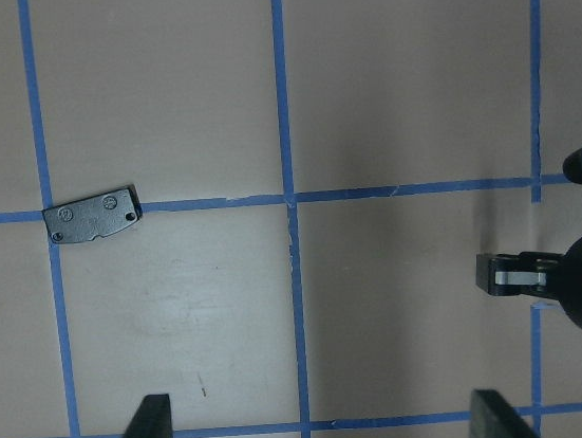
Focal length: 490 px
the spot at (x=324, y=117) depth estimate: 475 millimeters
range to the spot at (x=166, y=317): 494 millimeters
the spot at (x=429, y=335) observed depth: 501 millimeters
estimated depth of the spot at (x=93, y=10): 460 millimeters
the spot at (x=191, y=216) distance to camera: 483 millimeters
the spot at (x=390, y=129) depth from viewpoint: 478 millimeters
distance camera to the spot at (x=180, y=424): 507 millimeters
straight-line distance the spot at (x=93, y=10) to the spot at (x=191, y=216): 215 millimeters
